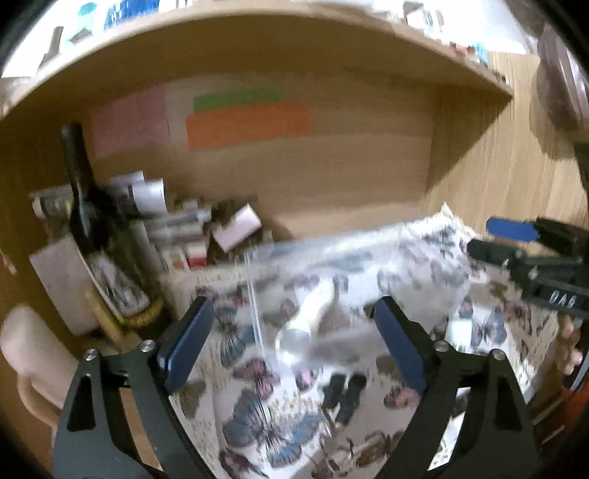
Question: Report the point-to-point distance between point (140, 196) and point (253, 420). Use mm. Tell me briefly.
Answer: About 274mm.

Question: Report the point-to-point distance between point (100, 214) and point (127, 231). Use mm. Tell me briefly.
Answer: About 39mm.

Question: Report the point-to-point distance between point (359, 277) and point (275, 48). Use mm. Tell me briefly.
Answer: About 362mm.

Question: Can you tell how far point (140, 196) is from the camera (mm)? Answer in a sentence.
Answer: Point (140, 196) sits about 218mm away.

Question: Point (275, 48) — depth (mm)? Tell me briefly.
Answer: Depth: 216mm.

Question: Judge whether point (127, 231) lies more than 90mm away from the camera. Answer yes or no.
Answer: Yes.

